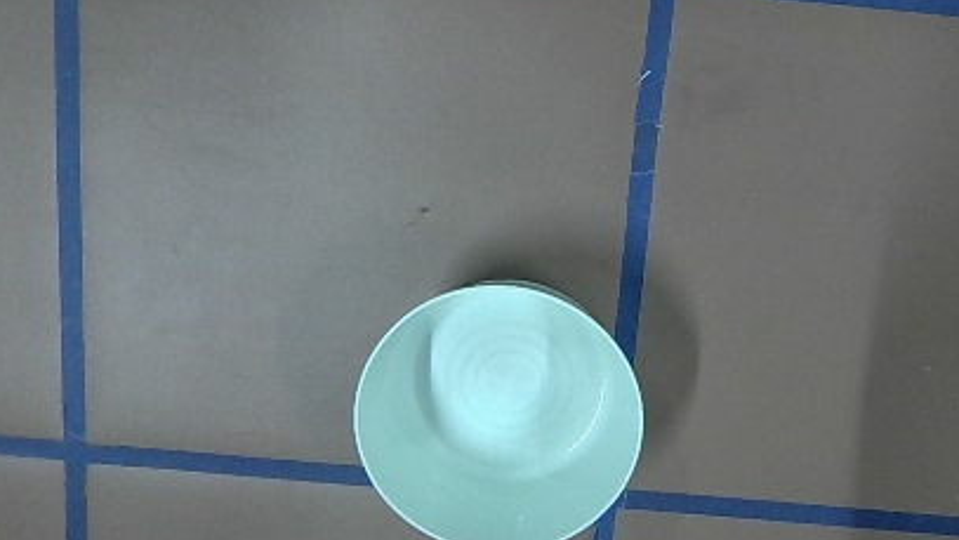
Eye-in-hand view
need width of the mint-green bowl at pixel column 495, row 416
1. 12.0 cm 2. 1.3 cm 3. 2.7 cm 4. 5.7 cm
1
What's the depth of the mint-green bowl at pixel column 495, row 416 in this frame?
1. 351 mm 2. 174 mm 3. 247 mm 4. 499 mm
4
